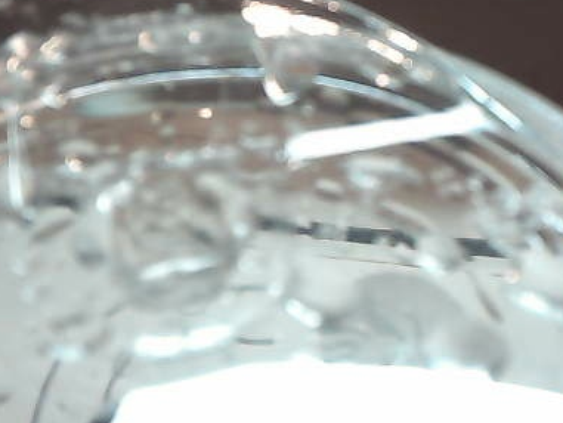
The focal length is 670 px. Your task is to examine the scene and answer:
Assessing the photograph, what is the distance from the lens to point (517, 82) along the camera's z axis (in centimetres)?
45.8

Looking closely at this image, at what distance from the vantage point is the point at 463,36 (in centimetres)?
43.8

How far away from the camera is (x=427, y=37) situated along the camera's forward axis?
44.1 cm

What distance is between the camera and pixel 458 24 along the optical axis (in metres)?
0.432
